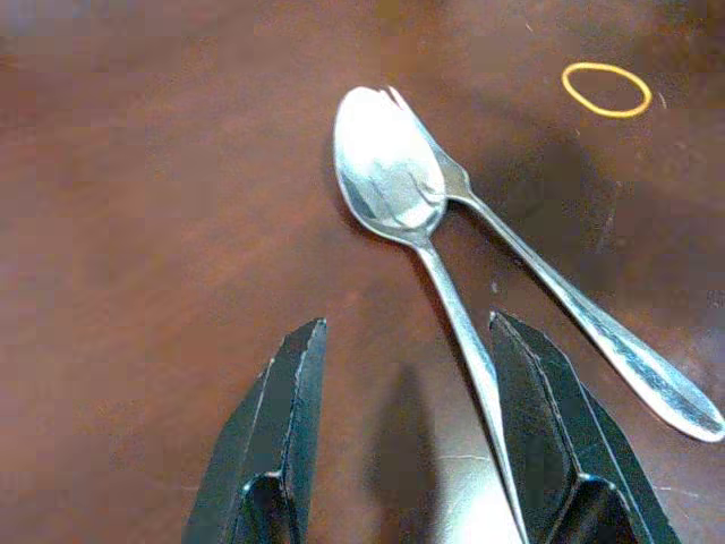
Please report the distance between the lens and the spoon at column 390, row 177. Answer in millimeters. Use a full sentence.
The distance from the camera to the spoon at column 390, row 177 is 185 millimeters.
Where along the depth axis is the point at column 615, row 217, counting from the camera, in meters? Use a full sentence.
The camera is separated from the point at column 615, row 217 by 0.184 meters.
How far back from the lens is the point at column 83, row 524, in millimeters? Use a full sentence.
The camera is separated from the point at column 83, row 524 by 124 millimeters.
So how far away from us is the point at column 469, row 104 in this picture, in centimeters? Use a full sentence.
The camera is separated from the point at column 469, row 104 by 22.1 centimeters.
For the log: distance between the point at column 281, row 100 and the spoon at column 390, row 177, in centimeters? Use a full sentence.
The point at column 281, row 100 and the spoon at column 390, row 177 sit about 7.7 centimeters from each other.
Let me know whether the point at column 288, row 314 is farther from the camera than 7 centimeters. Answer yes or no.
Yes
